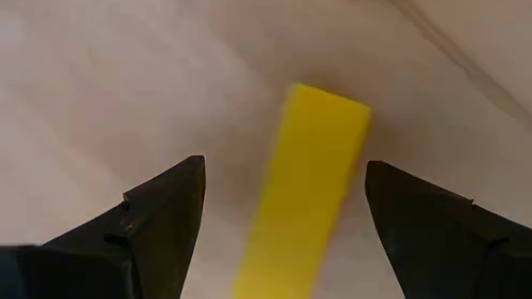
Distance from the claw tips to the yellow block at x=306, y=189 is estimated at 0.006 m.
